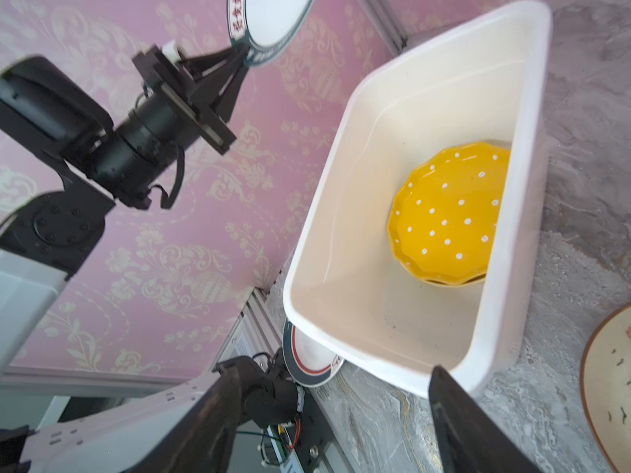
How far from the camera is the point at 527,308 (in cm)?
27.5

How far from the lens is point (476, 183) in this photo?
351mm

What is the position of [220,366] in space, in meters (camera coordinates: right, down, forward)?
(-0.144, 0.187, 0.425)

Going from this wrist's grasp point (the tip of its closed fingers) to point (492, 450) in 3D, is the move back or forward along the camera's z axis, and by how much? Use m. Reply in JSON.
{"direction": "back", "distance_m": 0.040}

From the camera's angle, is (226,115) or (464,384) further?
(226,115)

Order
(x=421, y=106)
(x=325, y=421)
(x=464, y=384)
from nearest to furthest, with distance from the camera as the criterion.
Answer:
1. (x=464, y=384)
2. (x=421, y=106)
3. (x=325, y=421)

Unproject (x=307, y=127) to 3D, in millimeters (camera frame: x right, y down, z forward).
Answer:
(-19, -257, 661)

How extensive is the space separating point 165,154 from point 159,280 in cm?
41.2

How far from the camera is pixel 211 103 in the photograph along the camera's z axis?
0.283 m

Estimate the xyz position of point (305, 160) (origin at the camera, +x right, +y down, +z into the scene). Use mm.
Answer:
(-22, -187, 690)

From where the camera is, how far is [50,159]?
0.253 m

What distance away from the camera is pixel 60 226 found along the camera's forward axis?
0.833ft

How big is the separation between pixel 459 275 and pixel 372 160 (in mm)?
194

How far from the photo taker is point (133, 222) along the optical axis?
1.827ft

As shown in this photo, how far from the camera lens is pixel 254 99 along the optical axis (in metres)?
0.583

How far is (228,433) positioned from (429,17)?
78.1cm

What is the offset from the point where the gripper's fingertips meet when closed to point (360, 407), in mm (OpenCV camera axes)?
(62, 188, 299)

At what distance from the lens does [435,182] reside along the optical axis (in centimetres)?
39.8

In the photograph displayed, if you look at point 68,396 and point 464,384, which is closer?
point 464,384

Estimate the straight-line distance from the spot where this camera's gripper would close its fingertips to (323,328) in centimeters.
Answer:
17.3

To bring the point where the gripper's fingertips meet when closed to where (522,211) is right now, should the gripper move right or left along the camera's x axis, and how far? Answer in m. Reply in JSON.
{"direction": "right", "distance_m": 0.135}

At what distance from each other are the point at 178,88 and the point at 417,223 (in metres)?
0.338

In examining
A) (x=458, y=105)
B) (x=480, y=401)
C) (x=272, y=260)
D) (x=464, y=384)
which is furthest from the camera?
(x=272, y=260)

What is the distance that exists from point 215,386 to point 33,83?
30.8cm

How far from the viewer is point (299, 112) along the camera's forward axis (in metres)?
0.639

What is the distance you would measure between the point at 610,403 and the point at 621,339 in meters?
0.052

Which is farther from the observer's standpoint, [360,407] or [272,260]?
[272,260]
